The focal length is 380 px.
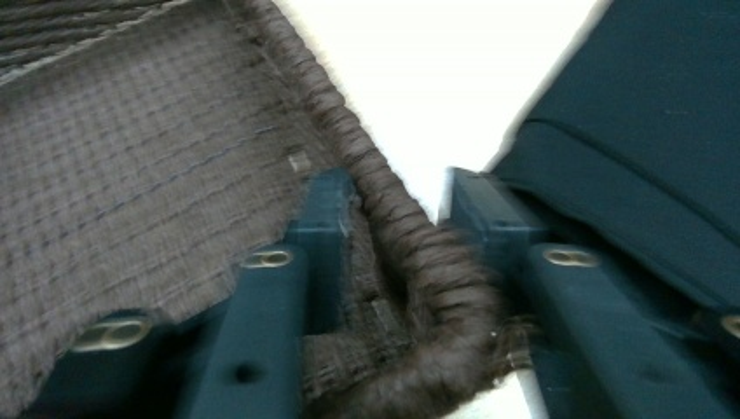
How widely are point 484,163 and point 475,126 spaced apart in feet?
0.092

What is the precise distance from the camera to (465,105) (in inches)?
9.63

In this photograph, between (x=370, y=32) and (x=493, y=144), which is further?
(x=370, y=32)

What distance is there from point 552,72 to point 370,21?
0.144 meters

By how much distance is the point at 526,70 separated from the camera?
0.832 ft

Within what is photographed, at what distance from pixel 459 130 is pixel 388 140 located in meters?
0.045

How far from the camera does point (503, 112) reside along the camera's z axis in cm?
23.8

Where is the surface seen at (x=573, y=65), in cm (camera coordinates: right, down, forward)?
(13.6, -9.7, 25.1)

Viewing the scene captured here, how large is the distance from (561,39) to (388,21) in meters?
0.128

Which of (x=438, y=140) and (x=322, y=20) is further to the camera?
(x=322, y=20)

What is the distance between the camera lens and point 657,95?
9.15 inches

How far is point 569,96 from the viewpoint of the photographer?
0.239 m

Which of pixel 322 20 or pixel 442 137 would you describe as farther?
pixel 322 20

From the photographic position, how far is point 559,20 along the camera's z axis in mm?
274

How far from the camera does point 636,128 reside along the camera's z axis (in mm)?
221

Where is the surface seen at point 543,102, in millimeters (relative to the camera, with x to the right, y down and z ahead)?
(110, -68, 239)

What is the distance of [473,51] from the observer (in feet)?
0.881
